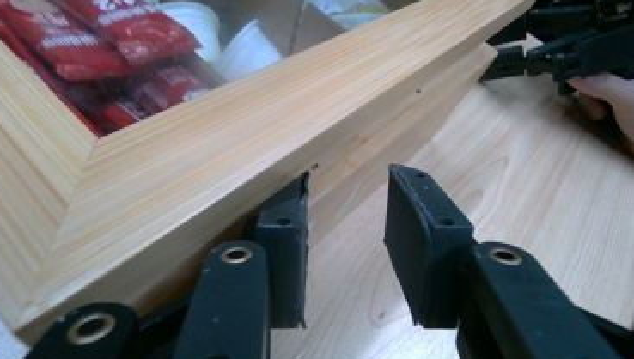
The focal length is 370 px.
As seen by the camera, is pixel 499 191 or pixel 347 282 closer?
pixel 347 282

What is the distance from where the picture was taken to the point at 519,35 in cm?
34.8

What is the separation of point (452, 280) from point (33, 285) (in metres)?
0.07

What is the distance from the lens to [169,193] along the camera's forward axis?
69 mm

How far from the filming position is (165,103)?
0.407ft

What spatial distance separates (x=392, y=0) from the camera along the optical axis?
0.22 m

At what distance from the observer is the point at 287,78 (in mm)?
97

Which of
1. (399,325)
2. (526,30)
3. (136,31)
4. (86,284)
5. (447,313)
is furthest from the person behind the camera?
(526,30)

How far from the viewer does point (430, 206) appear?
0.08 m

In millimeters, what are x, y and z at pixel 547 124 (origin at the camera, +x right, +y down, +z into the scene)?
(198, -47, 322)

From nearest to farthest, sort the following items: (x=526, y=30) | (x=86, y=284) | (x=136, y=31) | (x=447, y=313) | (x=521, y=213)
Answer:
(x=86, y=284) → (x=447, y=313) → (x=136, y=31) → (x=521, y=213) → (x=526, y=30)

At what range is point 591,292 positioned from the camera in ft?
0.74

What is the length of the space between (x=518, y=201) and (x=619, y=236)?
0.08 meters

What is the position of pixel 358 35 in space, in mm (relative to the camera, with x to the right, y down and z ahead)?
(14, -51, 130)

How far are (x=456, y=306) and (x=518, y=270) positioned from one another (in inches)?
0.66

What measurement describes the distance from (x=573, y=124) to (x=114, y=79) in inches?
14.41

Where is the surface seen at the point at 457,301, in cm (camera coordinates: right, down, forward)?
(2.8, 2.4, 7.5)

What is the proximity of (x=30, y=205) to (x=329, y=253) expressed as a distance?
0.14 metres

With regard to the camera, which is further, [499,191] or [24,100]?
[499,191]

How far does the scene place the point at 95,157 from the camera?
7.1 cm

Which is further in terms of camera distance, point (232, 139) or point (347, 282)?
point (347, 282)

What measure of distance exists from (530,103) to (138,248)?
0.36 metres

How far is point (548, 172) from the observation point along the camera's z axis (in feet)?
0.93
